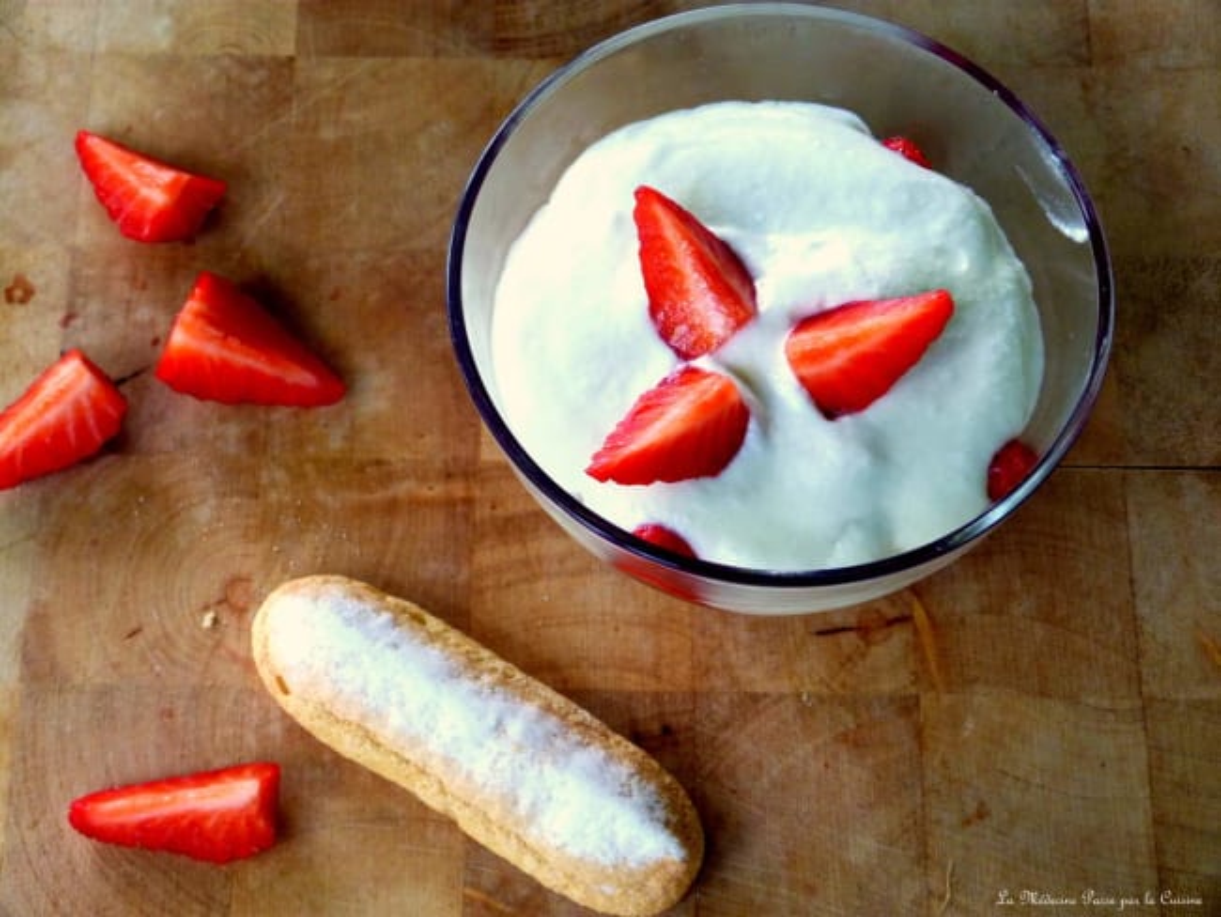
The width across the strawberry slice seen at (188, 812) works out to 1.4 cm.
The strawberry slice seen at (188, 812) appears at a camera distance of 36.7 cm.
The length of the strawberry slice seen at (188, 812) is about 3.7 cm.
